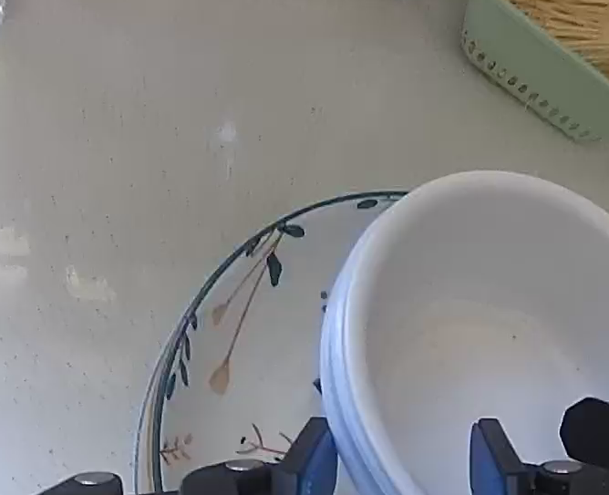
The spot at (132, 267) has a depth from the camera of 25 centimetres.
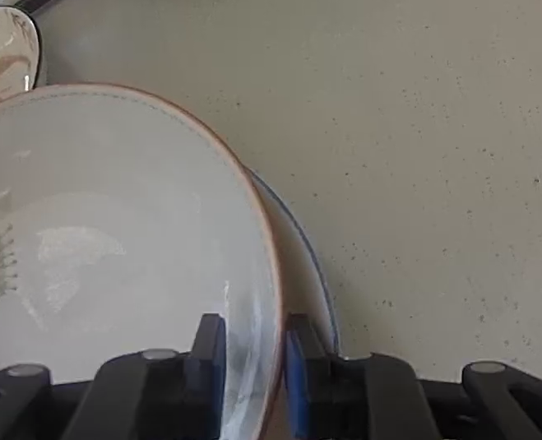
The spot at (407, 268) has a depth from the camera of 19 centimetres.
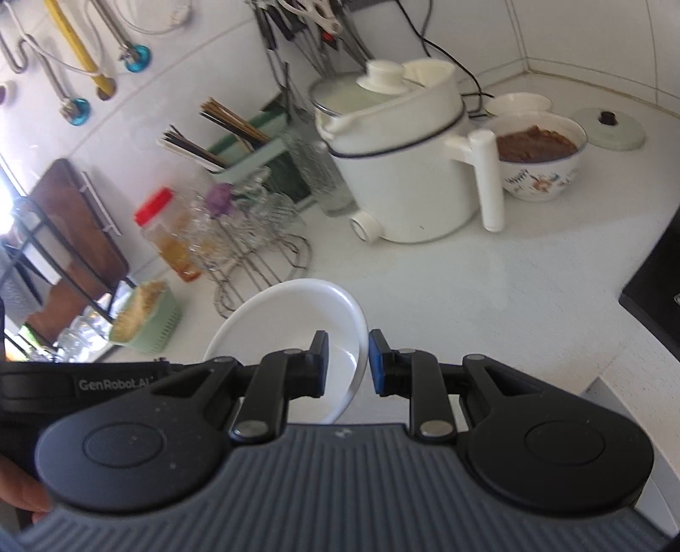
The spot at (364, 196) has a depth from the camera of 34 centimetres.
